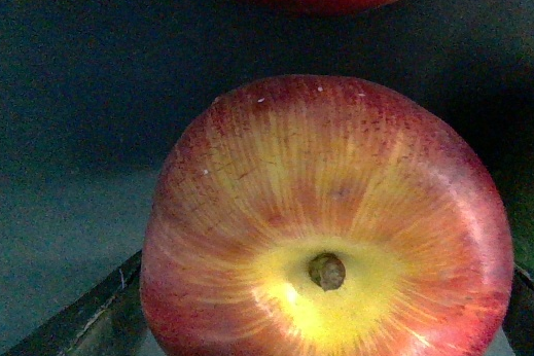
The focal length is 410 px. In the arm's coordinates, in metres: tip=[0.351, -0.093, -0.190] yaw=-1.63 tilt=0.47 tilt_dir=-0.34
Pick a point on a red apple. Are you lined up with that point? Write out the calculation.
Red apple: pixel (325, 251)
Going straight down, the gripper lands at: (321, 266)
Gap right in the image: about -0.007 m
Gap up in the image: about 0.012 m
Image right, in the arm's axes = (cos(yaw), sin(yaw)) = (cos(-1.63), sin(-1.63)) = (-0.059, -0.998)
Image up, in the arm's axes = (-sin(yaw), cos(yaw)) = (0.998, -0.059)
Move = gap right * image right + gap up * image up = -0.007 * (-0.059, -0.998) + 0.012 * (0.998, -0.059) = (0.012, 0.006) m
Target = tip + move = (0.351, -0.093) + (0.012, 0.006) = (0.363, -0.087) m
Length of the move = sqrt(0.012^2 + 0.006^2) = 0.013 m
Lined up (within 0.02 m)? 0.013 < 0.02, so yes
